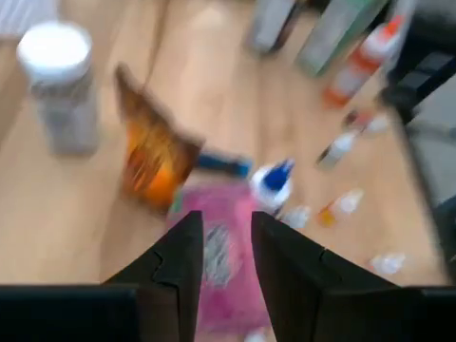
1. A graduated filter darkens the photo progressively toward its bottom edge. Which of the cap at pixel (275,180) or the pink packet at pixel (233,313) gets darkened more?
the pink packet
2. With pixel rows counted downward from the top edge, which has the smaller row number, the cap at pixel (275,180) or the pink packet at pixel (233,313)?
the cap
